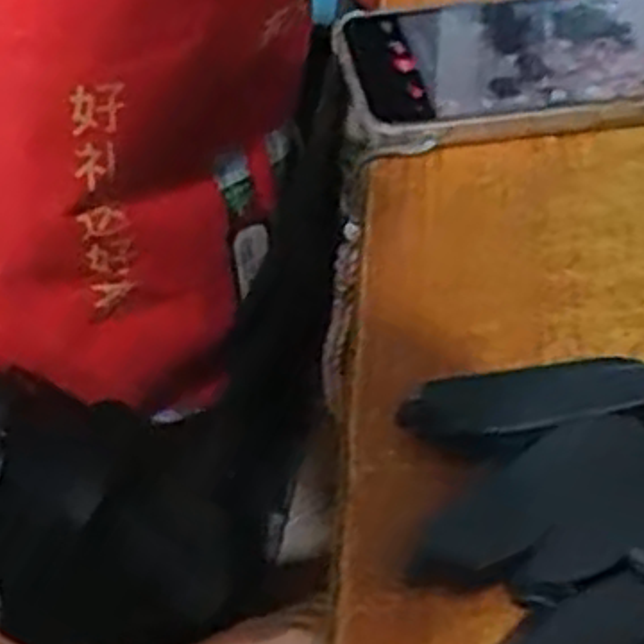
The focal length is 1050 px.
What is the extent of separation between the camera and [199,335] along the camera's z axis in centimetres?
63.4

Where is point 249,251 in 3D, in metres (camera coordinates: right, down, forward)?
(-0.045, -0.044, 0.656)

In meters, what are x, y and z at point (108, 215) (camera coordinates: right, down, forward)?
(-0.115, -0.057, 0.568)

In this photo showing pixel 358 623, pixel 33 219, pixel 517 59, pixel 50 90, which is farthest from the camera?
pixel 33 219

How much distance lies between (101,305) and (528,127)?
31.4 centimetres

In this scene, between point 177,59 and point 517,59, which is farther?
point 177,59

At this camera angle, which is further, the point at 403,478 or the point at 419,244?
the point at 419,244

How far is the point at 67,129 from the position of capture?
1.738 feet

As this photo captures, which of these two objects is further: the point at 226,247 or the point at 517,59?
the point at 226,247

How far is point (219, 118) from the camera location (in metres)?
0.609

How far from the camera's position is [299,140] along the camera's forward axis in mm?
641

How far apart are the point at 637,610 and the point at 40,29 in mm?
374

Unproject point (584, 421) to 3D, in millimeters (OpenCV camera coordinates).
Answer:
(69, 26, 278)

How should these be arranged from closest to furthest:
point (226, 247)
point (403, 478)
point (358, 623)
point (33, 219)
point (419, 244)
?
point (358, 623) < point (403, 478) < point (419, 244) < point (33, 219) < point (226, 247)

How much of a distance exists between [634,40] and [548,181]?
0.096m

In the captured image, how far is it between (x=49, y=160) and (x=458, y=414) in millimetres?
334

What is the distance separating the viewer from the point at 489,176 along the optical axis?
0.374 m

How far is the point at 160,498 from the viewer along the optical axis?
1.908ft

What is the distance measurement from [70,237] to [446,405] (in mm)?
347

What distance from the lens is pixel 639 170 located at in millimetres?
377

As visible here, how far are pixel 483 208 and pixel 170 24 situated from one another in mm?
252

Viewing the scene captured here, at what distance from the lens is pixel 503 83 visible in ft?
1.283

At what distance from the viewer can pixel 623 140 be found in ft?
1.274
